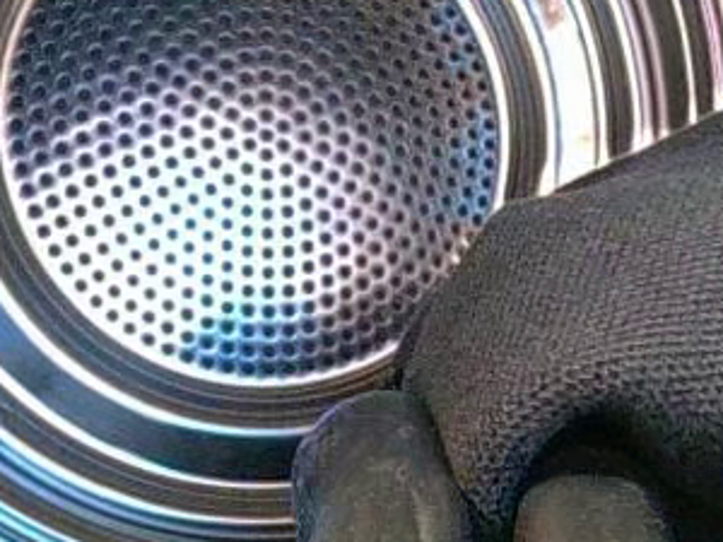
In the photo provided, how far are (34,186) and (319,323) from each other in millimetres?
189

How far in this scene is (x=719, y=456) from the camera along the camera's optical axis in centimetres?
7.4

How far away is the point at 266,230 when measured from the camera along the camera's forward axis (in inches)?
24.53

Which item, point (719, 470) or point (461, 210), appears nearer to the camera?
point (719, 470)

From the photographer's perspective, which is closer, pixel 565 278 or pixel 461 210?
pixel 565 278

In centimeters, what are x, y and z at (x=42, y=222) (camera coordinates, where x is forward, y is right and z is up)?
(59.4, -19.0, 2.8)

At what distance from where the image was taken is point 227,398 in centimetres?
61.1

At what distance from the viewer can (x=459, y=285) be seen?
9.0 cm

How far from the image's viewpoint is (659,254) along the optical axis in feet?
0.253

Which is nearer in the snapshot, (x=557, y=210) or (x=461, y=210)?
(x=557, y=210)

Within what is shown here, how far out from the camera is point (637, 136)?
0.612m

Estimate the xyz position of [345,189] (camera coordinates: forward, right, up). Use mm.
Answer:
(631, -10, 51)

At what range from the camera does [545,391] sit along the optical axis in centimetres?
7.4

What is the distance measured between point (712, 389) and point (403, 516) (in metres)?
0.025

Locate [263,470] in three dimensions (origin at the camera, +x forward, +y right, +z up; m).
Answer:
(0.598, -0.060, -0.123)

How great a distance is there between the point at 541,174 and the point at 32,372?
1.103 feet

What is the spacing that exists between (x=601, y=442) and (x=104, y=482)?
527 mm

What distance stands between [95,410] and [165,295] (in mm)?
82

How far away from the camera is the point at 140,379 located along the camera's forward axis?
0.600 meters

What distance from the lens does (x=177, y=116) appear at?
613mm
